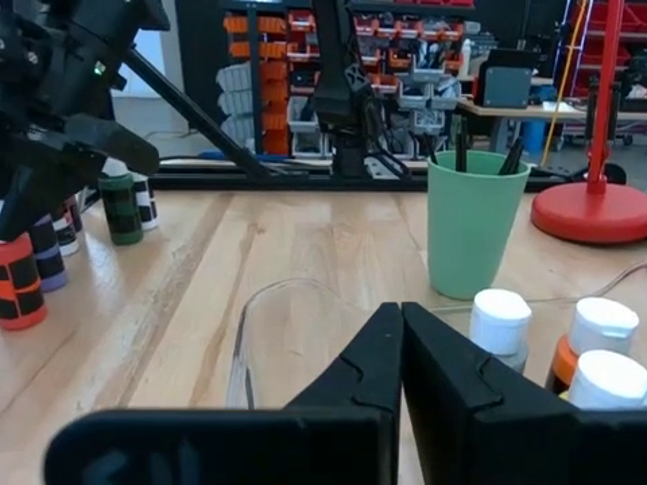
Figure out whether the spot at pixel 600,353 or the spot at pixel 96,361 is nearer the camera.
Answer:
spot at pixel 600,353
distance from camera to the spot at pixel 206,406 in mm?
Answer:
289
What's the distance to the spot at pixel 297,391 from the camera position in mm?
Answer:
294
